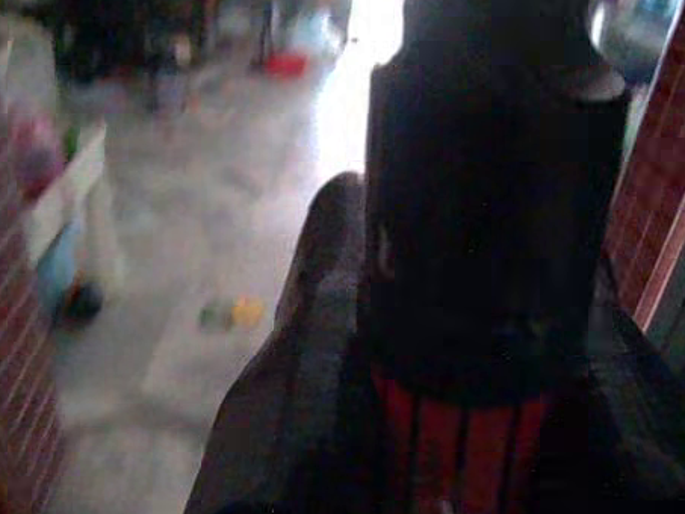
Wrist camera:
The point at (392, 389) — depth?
6 cm

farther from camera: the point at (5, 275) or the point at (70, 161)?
The point at (70, 161)

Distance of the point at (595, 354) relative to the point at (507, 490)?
2 cm

